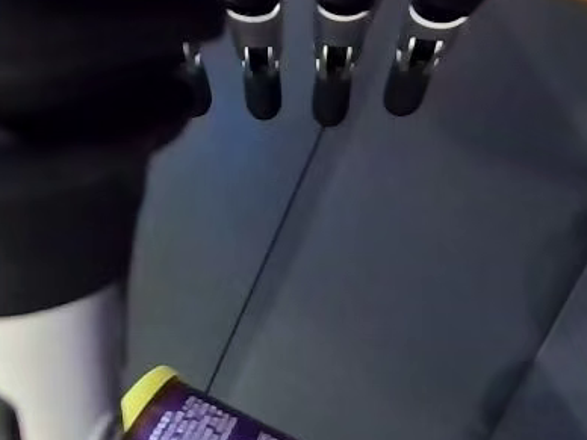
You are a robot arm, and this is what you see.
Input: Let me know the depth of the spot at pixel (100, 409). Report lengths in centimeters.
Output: 6.9 cm.
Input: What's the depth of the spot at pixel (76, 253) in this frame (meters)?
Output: 0.055 m.
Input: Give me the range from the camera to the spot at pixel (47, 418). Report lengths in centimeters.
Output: 6.4 cm.
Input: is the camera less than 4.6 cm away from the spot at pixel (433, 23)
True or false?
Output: False.
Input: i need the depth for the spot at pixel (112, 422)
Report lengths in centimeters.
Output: 7.3 cm.
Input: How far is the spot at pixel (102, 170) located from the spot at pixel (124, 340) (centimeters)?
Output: 3.2 cm.
